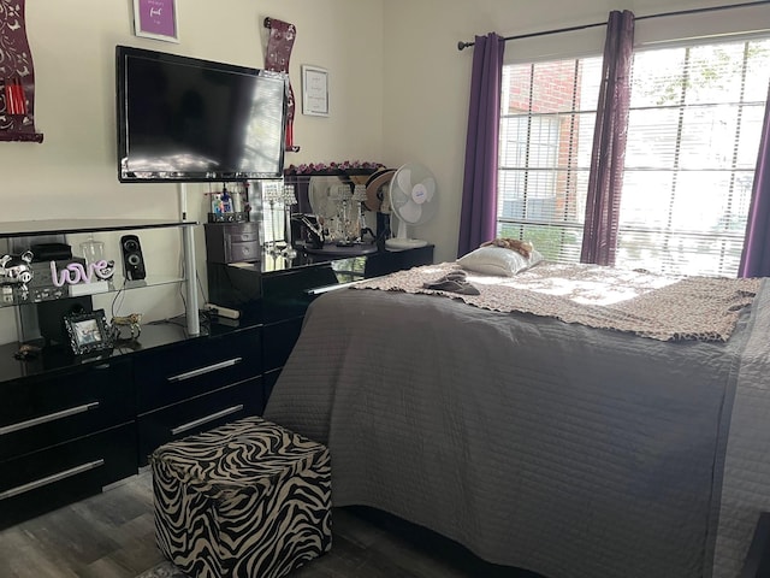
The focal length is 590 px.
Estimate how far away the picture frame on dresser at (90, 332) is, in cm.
257.2
